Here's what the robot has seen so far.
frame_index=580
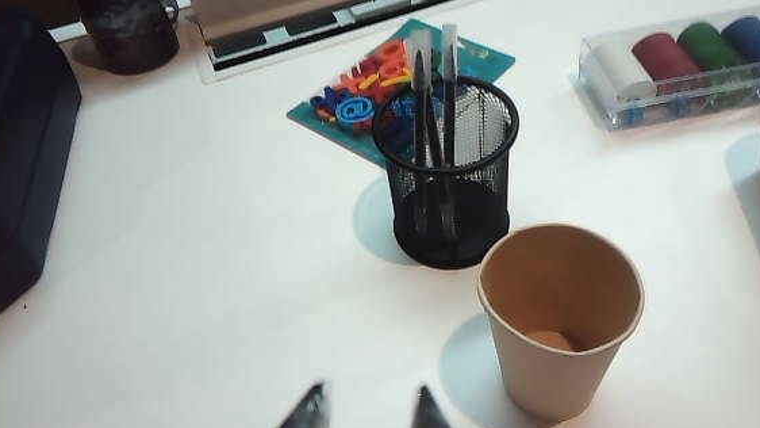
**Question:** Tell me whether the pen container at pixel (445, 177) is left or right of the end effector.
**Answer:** Compared with the jaws, the pen container at pixel (445, 177) is off to the right.

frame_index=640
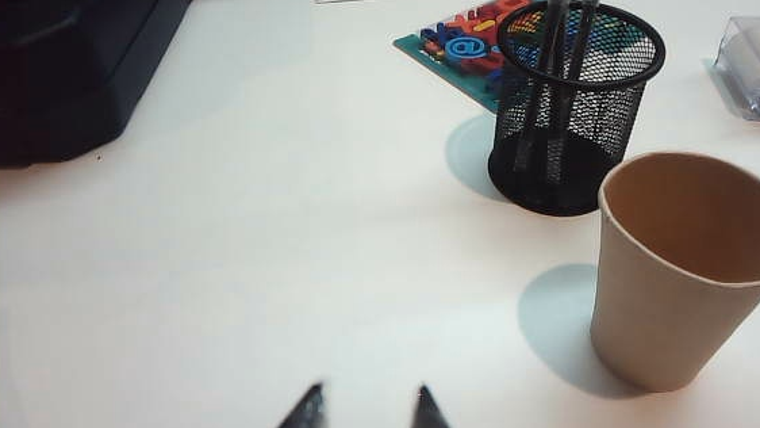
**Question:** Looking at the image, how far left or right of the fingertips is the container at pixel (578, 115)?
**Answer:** To be in line with the container at pixel (578, 115), the fingertips should slide 3.3 inches right.

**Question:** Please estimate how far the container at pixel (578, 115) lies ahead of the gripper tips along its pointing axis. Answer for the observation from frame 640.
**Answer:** The container at pixel (578, 115) lies ahead of the gripper tips, along the gripper axis, by 9.0 inches.

